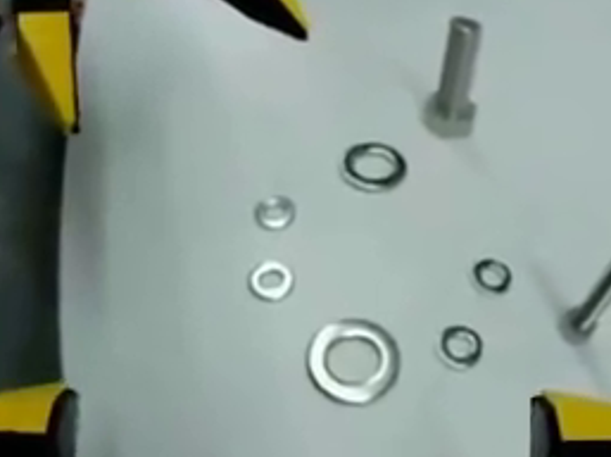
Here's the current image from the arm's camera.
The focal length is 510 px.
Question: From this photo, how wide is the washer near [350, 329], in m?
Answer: 0.036

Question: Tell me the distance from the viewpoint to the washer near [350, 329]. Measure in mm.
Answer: 200

